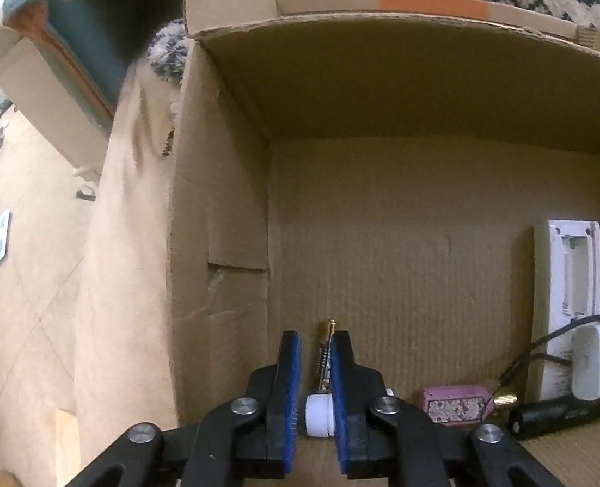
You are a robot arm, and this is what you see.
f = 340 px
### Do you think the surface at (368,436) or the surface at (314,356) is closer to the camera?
The surface at (368,436)

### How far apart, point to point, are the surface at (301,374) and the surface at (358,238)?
8.5 cm

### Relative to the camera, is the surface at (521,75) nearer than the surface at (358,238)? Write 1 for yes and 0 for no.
1

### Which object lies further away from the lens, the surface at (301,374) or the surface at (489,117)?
The surface at (301,374)

